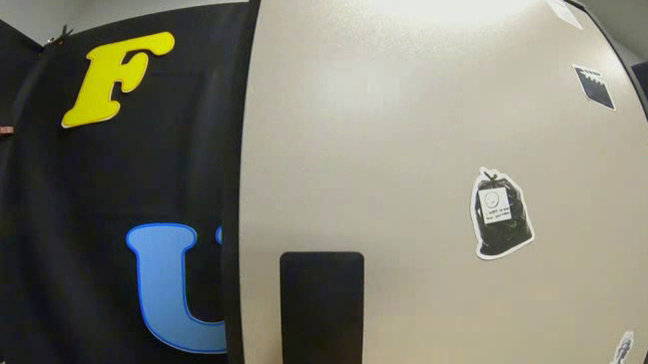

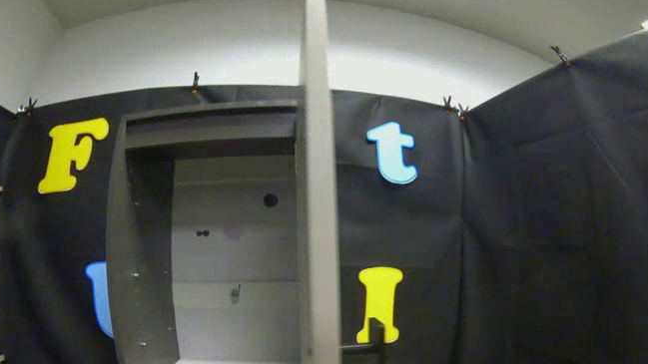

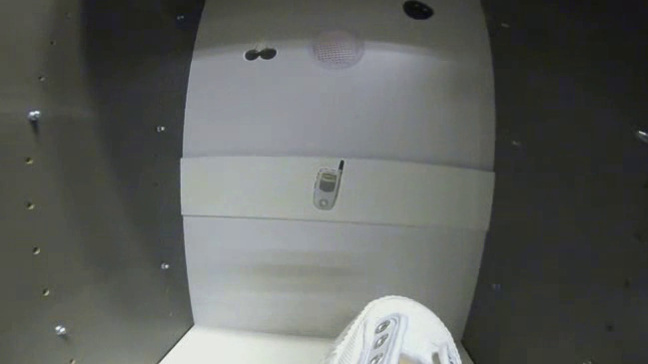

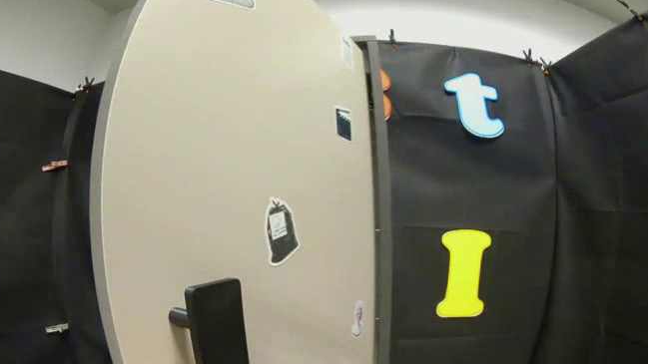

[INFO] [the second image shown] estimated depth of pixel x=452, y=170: 115.7 centimeters.
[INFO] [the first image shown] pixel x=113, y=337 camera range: 50.2 centimeters.
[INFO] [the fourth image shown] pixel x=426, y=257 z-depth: 86.5 centimeters.
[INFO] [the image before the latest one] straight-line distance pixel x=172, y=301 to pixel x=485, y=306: 33.6 centimeters.
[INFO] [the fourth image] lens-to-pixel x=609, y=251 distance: 62.2 centimeters.
